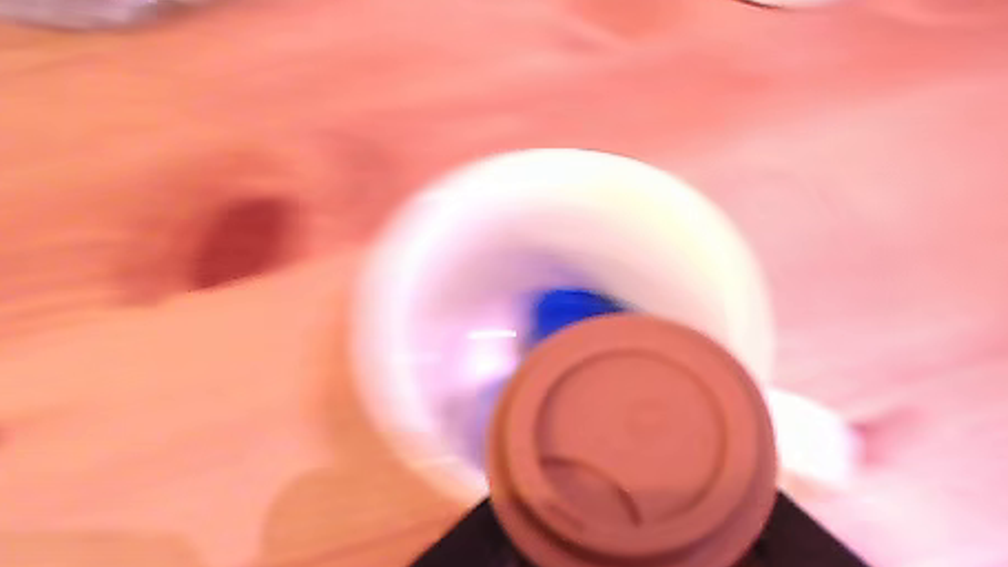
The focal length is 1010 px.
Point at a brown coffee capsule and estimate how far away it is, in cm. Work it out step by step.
Pixel: (634, 466)
Opposite edges: (488, 458), (776, 458)
Span in pixels = 776 - 488 = 288 px
Actual span: about 2.7 cm
Distance = focal length * actual span / span in pixels = 1010 * 2.7 / 288 = 9.5 cm
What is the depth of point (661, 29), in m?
0.34
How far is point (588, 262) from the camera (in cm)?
27.7
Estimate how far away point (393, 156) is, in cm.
32.4
